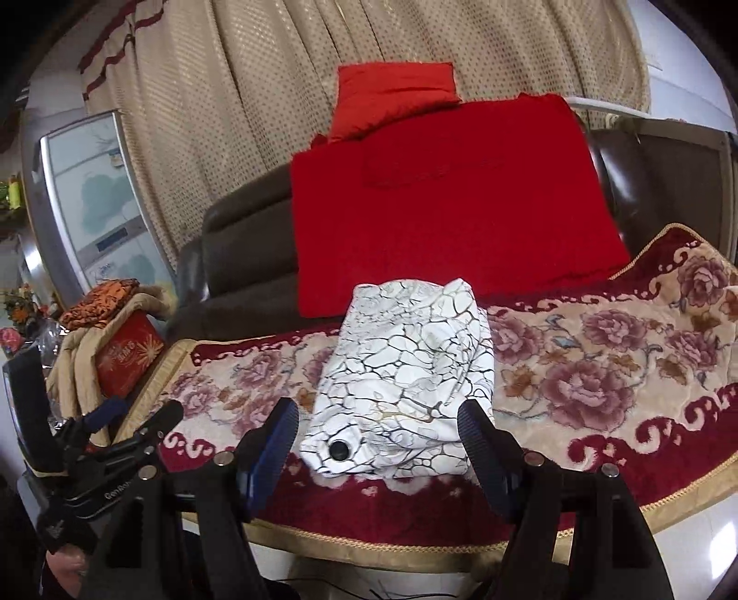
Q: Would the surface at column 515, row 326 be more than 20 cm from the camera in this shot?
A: yes
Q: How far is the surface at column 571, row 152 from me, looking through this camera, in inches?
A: about 21.4 in
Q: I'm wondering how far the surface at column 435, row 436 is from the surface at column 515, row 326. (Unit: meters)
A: about 0.307 m
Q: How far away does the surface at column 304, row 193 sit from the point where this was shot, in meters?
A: about 0.815 m
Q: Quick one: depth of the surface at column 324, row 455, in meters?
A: about 0.283 m
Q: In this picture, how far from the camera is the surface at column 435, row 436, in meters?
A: about 0.276 m
